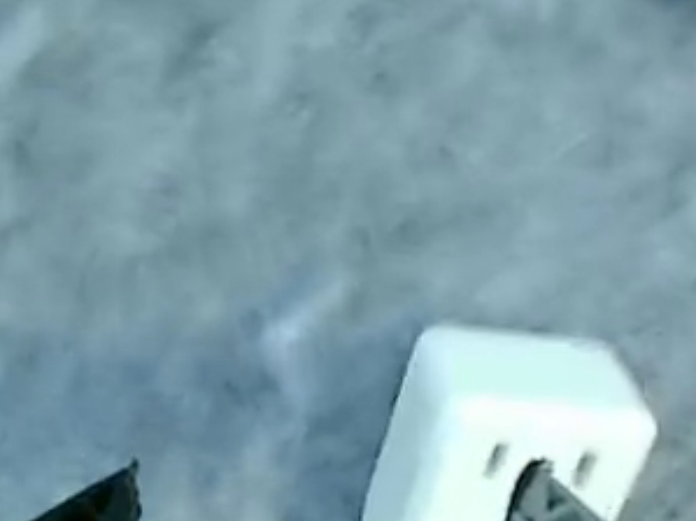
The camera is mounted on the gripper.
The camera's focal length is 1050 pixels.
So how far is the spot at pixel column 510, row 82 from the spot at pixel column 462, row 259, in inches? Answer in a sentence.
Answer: The straight-line distance between the spot at pixel column 510, row 82 and the spot at pixel column 462, row 259 is 1.0 inches.
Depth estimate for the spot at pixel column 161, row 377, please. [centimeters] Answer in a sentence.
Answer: In camera coordinates, the spot at pixel column 161, row 377 has a depth of 15.0 centimeters.
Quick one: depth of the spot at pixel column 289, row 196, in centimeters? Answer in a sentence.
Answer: Looking through the camera, the spot at pixel column 289, row 196 is about 14.2 centimeters away.
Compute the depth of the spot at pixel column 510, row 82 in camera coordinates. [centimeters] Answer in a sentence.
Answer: The distance from the camera to the spot at pixel column 510, row 82 is 14.2 centimeters.
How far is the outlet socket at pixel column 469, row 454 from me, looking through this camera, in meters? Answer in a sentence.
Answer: The distance between the lens and the outlet socket at pixel column 469, row 454 is 0.145 meters.
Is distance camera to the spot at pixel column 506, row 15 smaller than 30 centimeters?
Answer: yes
